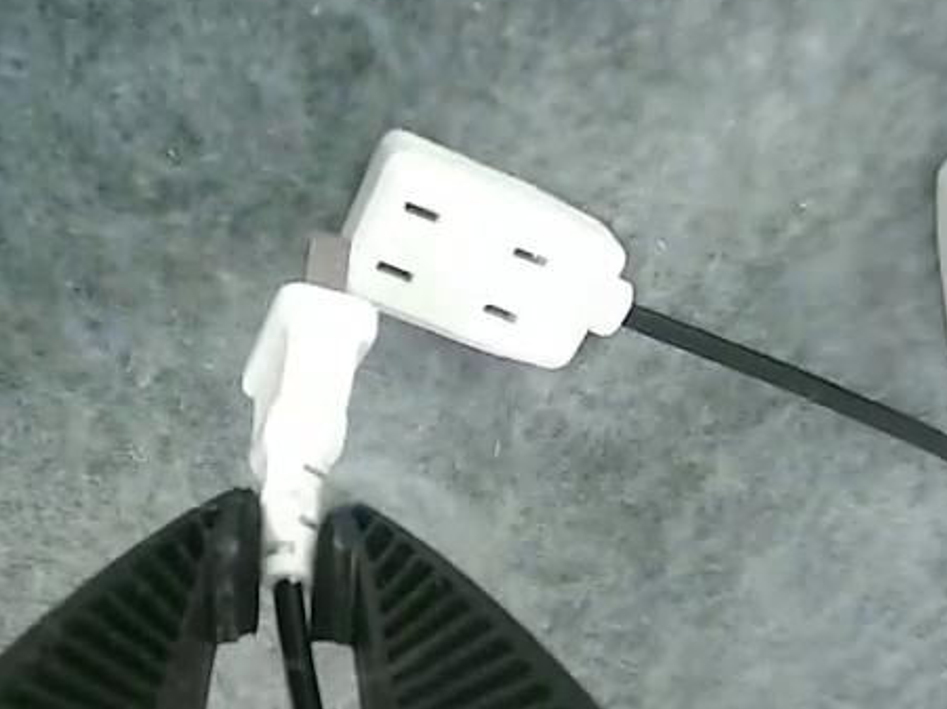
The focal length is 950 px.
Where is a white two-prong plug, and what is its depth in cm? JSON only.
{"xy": [308, 360], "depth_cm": 14.2}
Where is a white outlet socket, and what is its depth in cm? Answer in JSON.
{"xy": [487, 253], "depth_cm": 17.2}
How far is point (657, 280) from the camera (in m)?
0.195
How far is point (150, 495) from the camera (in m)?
0.221
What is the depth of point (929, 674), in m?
0.243
